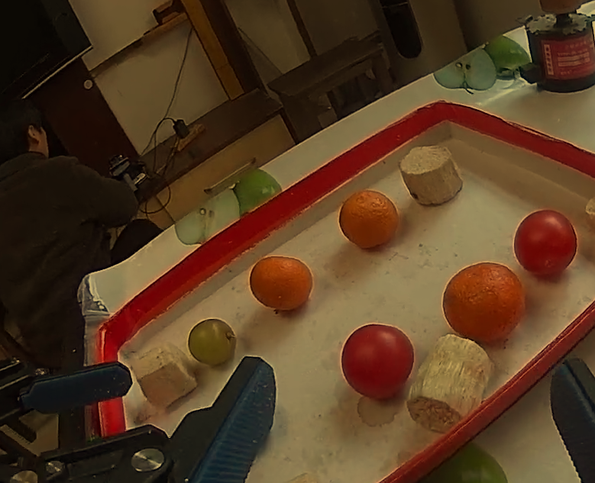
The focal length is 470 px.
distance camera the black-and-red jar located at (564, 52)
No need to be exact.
0.30 metres from the camera.

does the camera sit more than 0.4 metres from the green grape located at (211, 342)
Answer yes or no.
No

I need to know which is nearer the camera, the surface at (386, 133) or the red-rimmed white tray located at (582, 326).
I'd say the red-rimmed white tray located at (582, 326).

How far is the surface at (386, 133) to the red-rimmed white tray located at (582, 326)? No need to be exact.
Best guess: 0.21 metres.

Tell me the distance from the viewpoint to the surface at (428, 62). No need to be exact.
I'd say 1.89 metres.

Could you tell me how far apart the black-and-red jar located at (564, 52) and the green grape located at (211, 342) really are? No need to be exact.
Somewhere around 0.33 metres.

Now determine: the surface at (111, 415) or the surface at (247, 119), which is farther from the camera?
Farther: the surface at (247, 119)

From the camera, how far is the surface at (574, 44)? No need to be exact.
About 0.30 metres from the camera.

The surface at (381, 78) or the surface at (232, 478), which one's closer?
It looks like the surface at (232, 478) is nearer.

